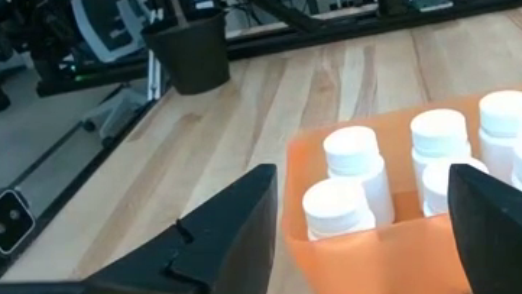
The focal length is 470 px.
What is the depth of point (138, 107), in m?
0.673
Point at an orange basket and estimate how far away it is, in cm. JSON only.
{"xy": [381, 270], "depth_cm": 25.4}
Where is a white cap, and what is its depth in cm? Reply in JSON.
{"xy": [506, 106], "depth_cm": 27.6}
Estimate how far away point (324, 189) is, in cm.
27.2
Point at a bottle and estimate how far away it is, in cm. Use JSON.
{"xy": [354, 161], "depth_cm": 27.0}
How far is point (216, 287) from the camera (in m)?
0.062
